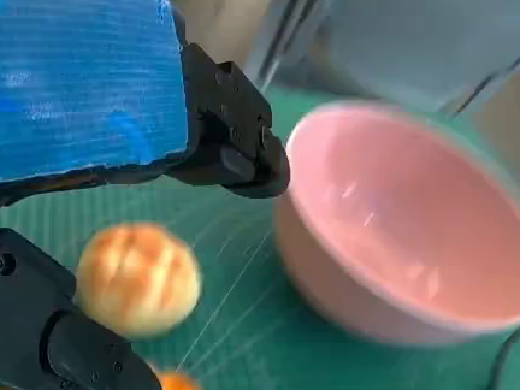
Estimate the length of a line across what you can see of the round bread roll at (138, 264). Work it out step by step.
True size: about 7.3 cm
Opposite edges: (138, 223), (138, 337)
Size in pixels = 337 - 223 = 114 px
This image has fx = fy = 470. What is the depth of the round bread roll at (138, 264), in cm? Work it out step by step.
Distance = focal length * true size / size in pixels = 470 * 7.3 / 114 = 30.1 cm
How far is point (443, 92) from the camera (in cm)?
111.0
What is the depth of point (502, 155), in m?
1.88
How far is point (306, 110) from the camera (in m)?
0.53
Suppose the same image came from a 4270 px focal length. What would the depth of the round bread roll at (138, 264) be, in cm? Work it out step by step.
Distance = focal length * true size / size in pixels = 4270 * 7.3 / 114 = 273.4 cm
